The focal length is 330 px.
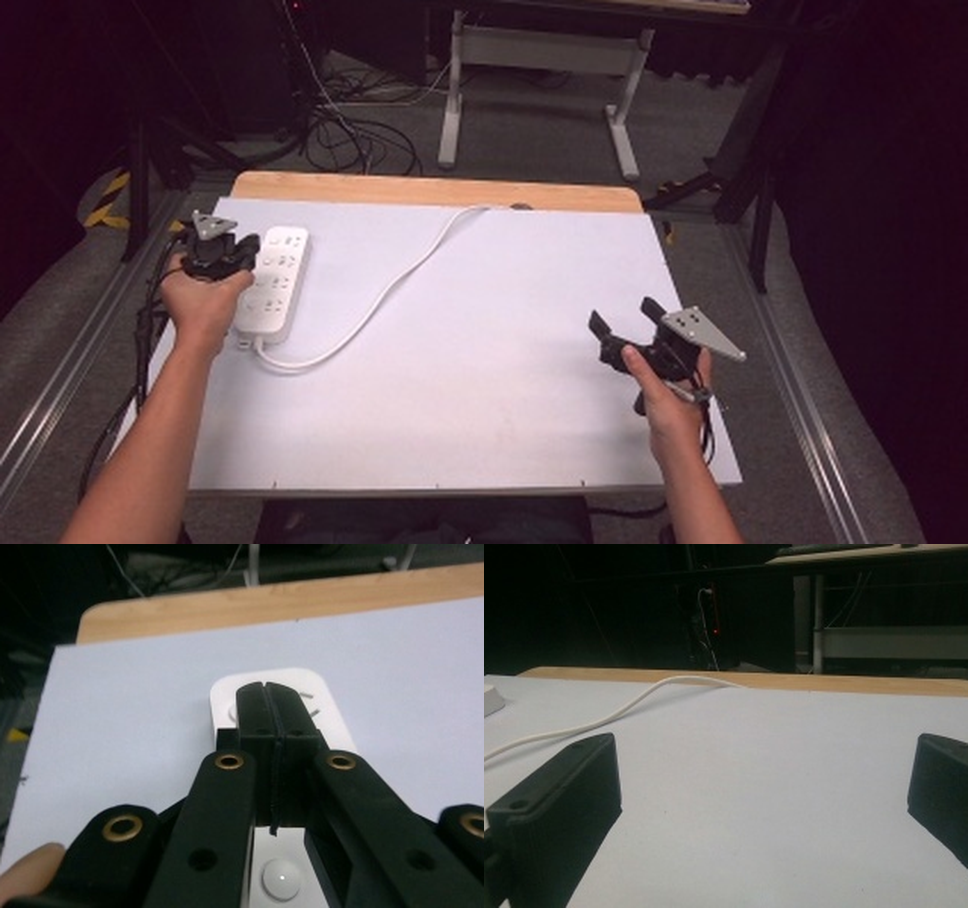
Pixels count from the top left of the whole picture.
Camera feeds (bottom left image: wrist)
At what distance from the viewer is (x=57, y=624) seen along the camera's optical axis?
1.21 m

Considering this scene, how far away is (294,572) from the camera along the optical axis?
172.0cm

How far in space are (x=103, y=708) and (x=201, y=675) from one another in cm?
7.3

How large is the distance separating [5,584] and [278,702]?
126.1 centimetres

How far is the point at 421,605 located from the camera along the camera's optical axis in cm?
30.3

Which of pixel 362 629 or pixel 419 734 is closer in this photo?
pixel 419 734

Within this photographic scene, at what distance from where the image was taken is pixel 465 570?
0.38 m

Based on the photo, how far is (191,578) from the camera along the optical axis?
167.1cm

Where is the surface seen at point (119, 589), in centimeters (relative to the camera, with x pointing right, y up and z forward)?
(-56.5, 62.1, 148.7)

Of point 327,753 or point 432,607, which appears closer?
point 327,753

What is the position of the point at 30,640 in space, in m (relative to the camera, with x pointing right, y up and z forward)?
(-0.718, 0.291, 1.099)

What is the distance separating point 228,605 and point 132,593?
4.746 feet

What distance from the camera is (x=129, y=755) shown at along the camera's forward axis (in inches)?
7.69

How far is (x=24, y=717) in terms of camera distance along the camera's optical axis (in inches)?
43.97

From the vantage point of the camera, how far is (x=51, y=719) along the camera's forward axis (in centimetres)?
21.5

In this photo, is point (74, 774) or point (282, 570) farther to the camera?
point (282, 570)

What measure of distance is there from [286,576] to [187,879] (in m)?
1.84
